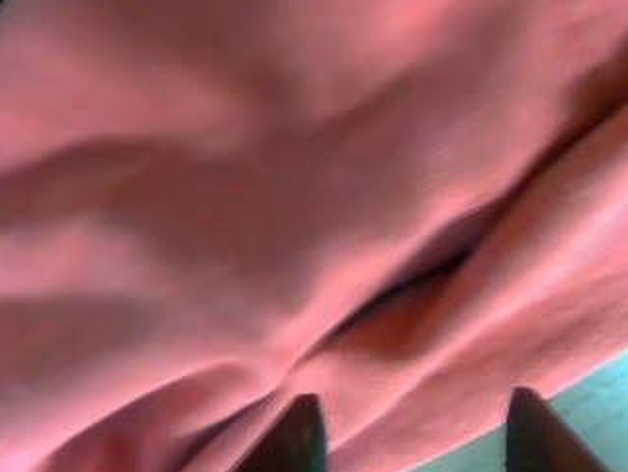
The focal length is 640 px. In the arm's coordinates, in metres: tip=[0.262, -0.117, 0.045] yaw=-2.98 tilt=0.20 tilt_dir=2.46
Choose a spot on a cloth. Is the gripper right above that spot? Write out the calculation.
Cloth: pixel (384, 120)
Going straight down, the gripper lands at: (381, 246)
Offset right in the image ≈ 0.001 m
Offset up in the image ≈ 0.027 m
Image right, in the arm's axes = (cos(yaw), sin(yaw)) = (cos(-2.98), sin(-2.98)) = (-0.987, -0.161)
Image up, in the arm's axes = (-sin(yaw), cos(yaw)) = (0.161, -0.987)
Move = offset right * image right + offset up * image up = 0.001 * (-0.987, -0.161) + 0.027 * (0.161, -0.987) = (0.003, -0.027) m
New position = tip + move = (0.262, -0.117) + (0.003, -0.027) = (0.265, -0.144) m
Distance to move = sqrt(0.003^2 + (-0.027)^2) = 0.027 m
Lined up (within 0.02 m)? 0.027 >= 0.02, so no
